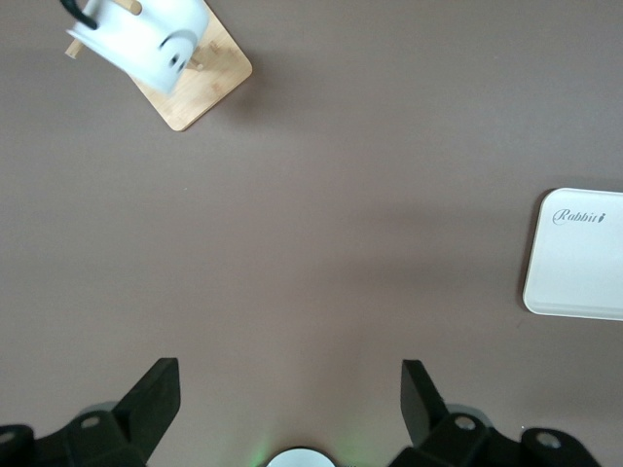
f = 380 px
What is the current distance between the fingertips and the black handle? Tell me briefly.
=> I estimate 30 cm.
